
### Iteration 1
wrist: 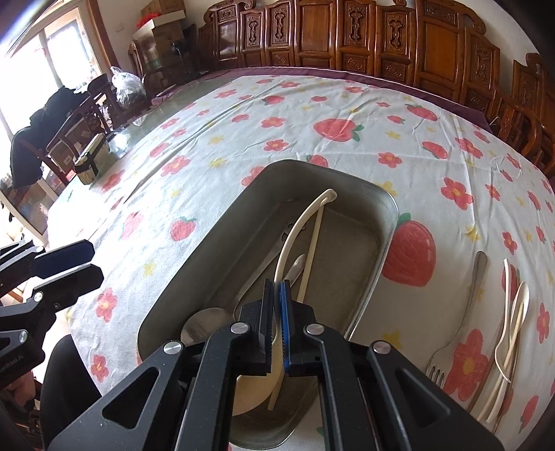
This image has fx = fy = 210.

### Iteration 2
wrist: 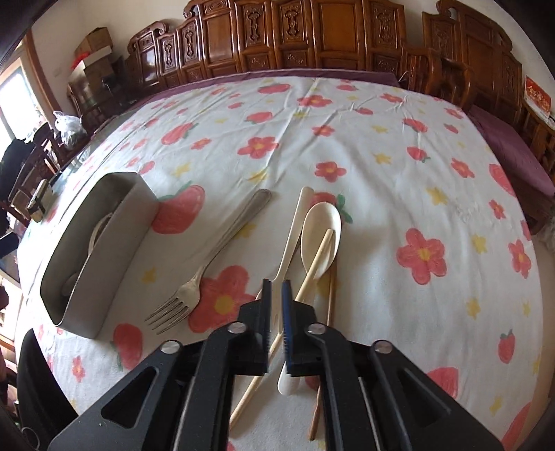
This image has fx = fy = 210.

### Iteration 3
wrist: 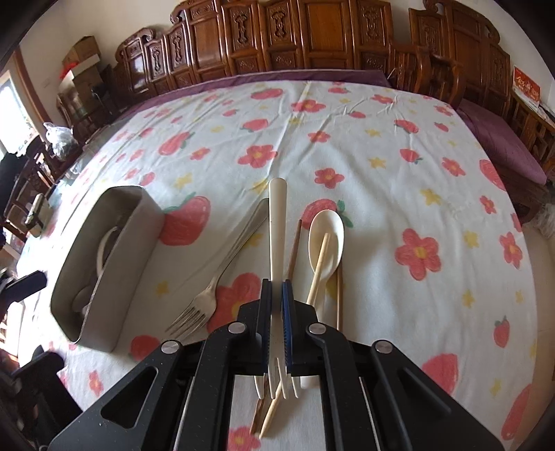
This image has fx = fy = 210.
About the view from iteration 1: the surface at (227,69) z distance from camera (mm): 1223
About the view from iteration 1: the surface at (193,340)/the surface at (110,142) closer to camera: surface at (193,340)
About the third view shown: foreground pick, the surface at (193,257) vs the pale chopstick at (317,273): pale chopstick at (317,273)
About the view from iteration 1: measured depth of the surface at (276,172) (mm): 194
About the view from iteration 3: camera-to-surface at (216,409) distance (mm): 42
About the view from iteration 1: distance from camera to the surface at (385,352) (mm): 62
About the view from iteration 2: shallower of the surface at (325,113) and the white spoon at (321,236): white spoon at (321,236)
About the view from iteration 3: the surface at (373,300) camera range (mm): 164
